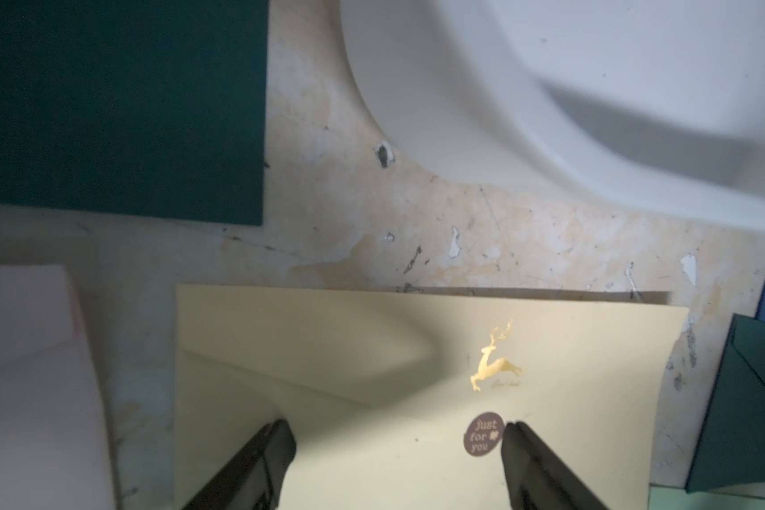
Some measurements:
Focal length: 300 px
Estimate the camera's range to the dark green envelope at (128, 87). Maybe 7.3 centimeters.
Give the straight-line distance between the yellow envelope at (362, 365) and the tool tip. 2.4 centimeters, roughly.
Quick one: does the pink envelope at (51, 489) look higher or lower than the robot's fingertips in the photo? In the photo, the pink envelope at (51, 489) appears lower than the robot's fingertips.
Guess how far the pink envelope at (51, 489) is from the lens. I'd say 7.9 centimeters.
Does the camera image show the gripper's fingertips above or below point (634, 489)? The gripper's fingertips appear above point (634, 489) in the camera image.
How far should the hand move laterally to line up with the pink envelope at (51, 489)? 9.3 centimeters left or so.
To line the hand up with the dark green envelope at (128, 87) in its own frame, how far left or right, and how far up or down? Move the gripper 6.8 centimeters left and 9.2 centimeters up.
